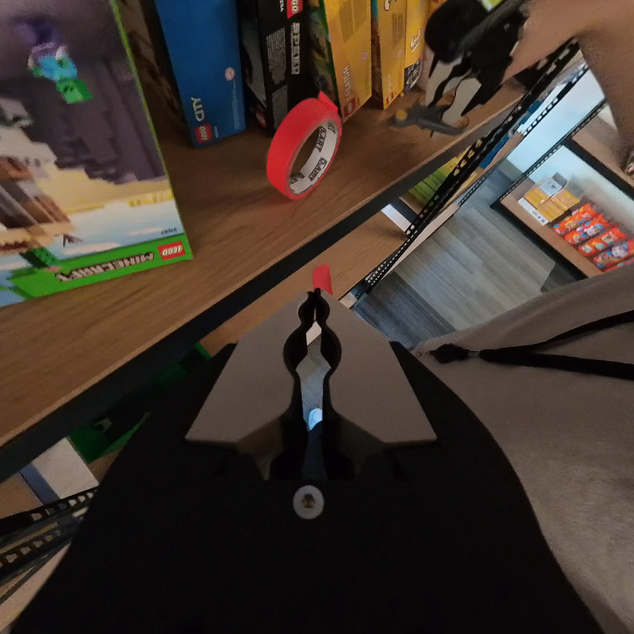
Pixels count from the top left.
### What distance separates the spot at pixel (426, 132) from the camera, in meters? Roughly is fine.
0.45

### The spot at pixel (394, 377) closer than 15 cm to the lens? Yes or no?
Yes.

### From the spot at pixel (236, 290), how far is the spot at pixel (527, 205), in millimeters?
2999

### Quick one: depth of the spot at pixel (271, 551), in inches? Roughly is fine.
2

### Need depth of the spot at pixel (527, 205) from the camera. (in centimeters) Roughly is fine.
235

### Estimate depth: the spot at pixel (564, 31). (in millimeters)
299

